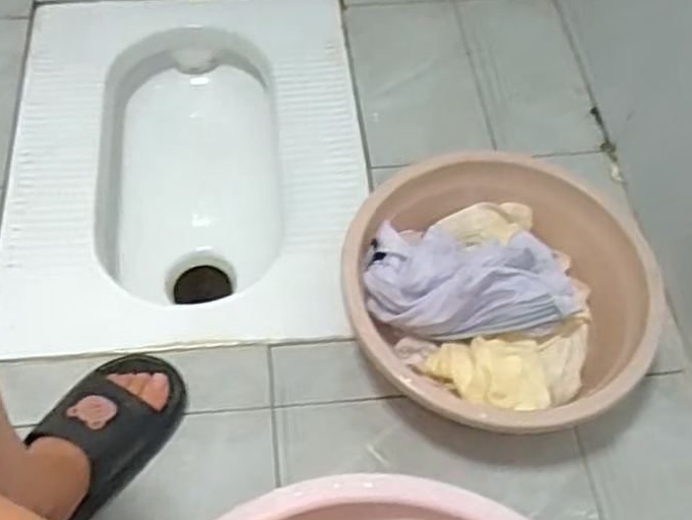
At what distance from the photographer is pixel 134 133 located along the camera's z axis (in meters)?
1.16

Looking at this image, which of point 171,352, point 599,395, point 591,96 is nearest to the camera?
point 599,395

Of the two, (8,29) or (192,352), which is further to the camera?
(8,29)

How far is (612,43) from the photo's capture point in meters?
1.07

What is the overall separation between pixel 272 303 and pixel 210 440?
0.17m

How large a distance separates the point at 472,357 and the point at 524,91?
0.48 m

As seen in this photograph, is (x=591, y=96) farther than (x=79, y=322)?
Yes

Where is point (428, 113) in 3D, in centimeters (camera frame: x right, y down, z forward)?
(11.4, -20.3, 107.9)

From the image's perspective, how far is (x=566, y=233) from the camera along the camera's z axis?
0.88m

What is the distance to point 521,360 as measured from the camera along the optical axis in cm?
75.9

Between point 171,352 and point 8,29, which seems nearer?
point 171,352

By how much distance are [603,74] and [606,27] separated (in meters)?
0.07

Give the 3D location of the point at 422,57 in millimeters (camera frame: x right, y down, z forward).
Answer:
(110, -293, 1127)

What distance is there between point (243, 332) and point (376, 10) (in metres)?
0.59

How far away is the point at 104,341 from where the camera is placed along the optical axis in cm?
83.0

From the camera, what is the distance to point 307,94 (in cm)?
111.8

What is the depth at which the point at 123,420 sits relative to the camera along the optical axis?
710mm

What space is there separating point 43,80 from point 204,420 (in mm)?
579

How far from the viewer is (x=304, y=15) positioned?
114.8cm

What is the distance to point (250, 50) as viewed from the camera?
1.15m

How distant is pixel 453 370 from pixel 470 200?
0.22 meters

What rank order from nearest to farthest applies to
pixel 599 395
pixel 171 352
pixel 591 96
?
pixel 599 395
pixel 171 352
pixel 591 96

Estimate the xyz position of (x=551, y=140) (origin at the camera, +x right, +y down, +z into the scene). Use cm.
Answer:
(27.1, -15.7, 103.5)
